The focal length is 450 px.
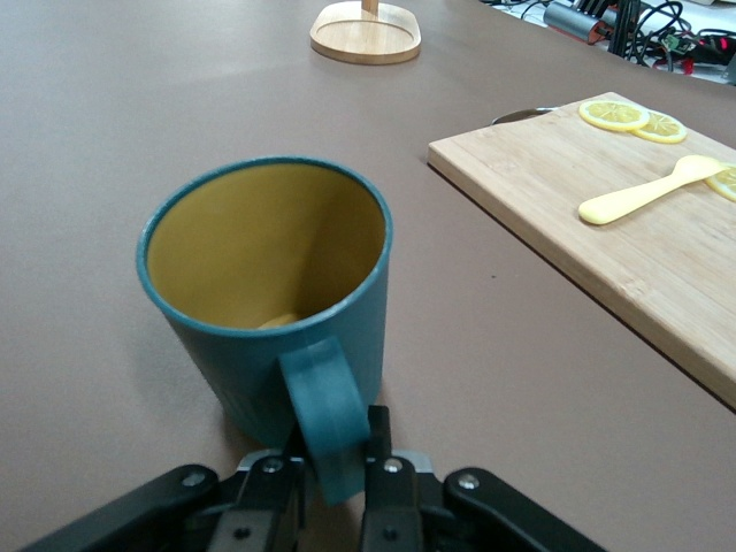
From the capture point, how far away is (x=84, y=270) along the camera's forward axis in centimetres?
25.7

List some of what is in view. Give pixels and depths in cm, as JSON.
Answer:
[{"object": "board", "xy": [644, 242], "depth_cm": 28.4}]

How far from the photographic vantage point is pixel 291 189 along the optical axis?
0.168m

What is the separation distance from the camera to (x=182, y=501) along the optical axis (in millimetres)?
102

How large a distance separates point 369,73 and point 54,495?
462mm

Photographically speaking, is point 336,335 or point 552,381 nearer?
point 336,335

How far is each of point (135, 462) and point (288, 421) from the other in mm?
85

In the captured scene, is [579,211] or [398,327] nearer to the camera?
[398,327]

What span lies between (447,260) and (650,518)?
0.539 ft

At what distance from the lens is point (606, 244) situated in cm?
27.9

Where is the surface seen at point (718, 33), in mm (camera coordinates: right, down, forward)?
(544, -388, 698)

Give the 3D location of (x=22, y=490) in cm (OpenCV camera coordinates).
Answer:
(-13.7, 8.2, 17.4)

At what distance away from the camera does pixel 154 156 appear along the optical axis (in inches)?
13.61

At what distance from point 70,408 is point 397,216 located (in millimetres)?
216

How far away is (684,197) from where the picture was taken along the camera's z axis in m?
0.322

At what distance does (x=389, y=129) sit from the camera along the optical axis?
0.401m

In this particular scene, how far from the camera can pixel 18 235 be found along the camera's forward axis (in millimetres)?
274
